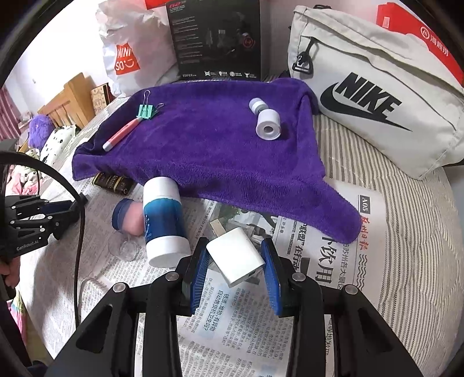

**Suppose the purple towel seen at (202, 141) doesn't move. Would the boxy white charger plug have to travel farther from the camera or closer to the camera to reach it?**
farther

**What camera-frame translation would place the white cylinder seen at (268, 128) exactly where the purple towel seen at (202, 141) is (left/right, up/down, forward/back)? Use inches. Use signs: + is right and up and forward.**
[-3.2, -0.4, +0.6]

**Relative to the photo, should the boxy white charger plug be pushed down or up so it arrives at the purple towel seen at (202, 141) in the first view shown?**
up

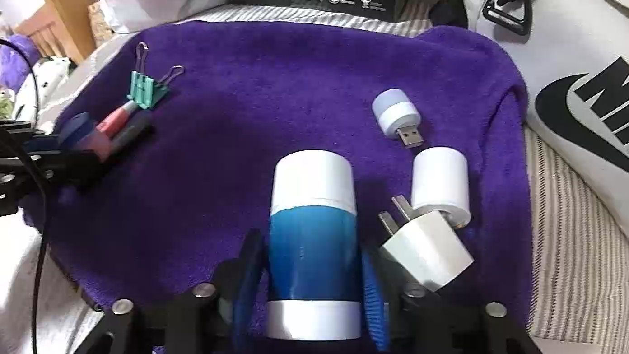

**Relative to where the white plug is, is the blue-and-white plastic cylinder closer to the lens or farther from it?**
closer

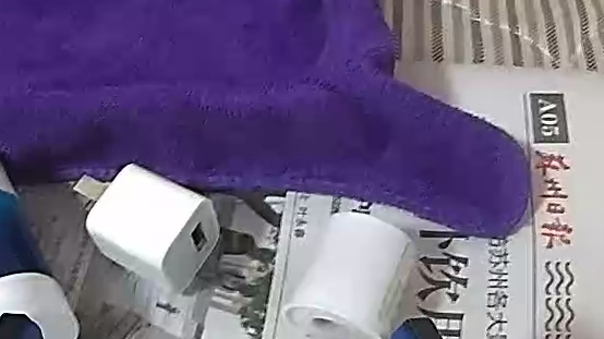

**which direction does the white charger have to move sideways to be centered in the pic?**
right

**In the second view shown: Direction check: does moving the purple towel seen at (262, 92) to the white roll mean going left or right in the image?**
right

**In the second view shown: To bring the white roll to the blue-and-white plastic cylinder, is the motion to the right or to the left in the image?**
left

